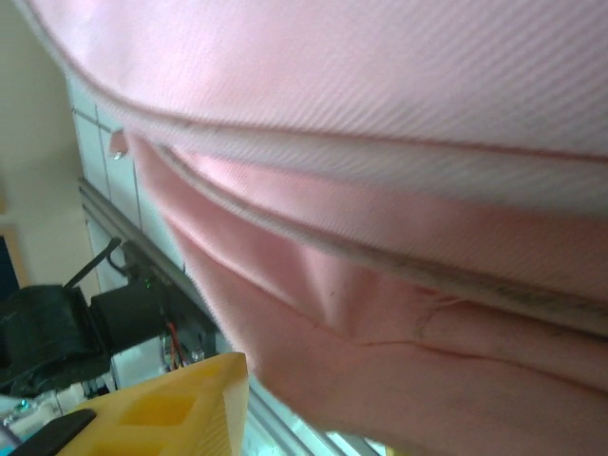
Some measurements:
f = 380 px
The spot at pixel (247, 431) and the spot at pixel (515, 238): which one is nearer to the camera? the spot at pixel (515, 238)
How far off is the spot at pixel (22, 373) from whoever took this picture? roughly 28.3 centimetres
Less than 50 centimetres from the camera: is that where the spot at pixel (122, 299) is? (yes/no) yes
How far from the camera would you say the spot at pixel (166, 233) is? roughly 36.7 centimetres
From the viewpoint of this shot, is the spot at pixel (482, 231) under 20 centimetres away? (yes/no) yes
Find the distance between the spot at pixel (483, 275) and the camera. roughly 7.3 centimetres
